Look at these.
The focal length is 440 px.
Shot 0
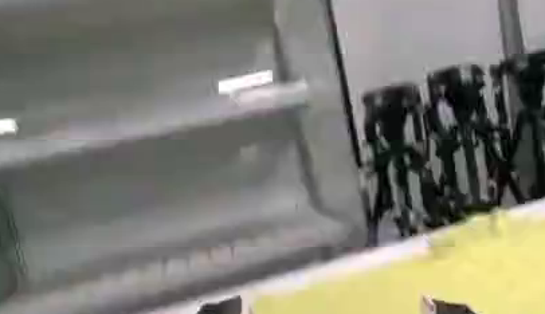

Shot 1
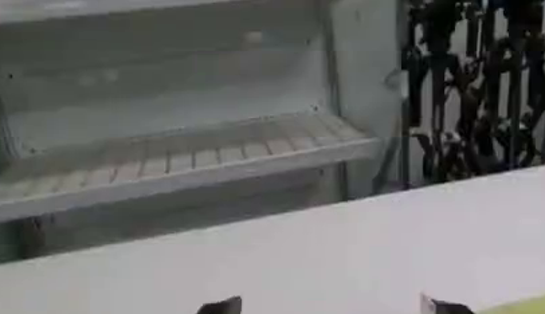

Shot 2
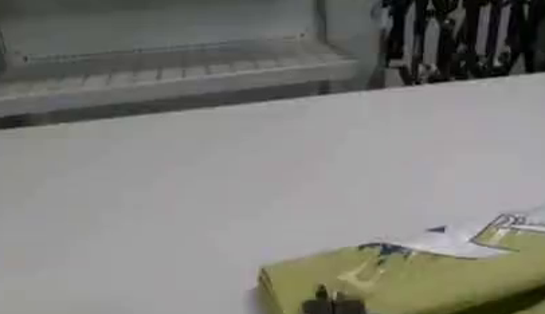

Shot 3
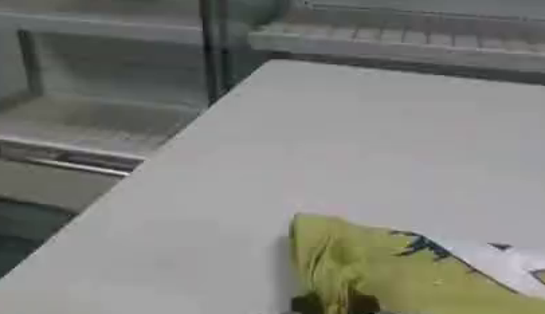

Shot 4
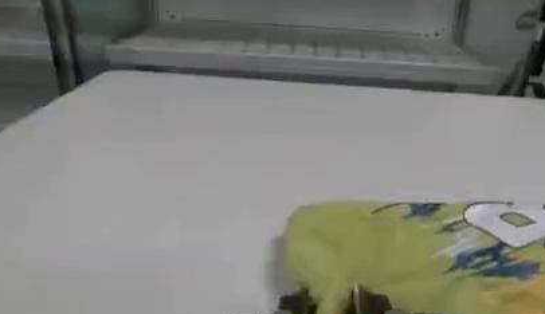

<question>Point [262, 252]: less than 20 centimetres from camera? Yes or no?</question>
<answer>no</answer>
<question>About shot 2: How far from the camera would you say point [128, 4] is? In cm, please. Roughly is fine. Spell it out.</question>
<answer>one hundred thirty centimetres</answer>
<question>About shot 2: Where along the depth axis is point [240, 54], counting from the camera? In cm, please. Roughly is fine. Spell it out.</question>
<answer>one hundred twenty-six centimetres</answer>
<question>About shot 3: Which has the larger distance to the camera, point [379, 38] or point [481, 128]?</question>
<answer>point [379, 38]</answer>
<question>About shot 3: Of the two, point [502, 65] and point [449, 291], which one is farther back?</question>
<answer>point [502, 65]</answer>
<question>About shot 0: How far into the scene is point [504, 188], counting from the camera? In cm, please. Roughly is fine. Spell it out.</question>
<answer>one hundred forty-nine centimetres</answer>
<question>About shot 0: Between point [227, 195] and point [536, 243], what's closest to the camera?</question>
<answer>point [536, 243]</answer>
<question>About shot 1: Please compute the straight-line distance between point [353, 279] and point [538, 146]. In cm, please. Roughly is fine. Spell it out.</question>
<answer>one hundred thirty centimetres</answer>
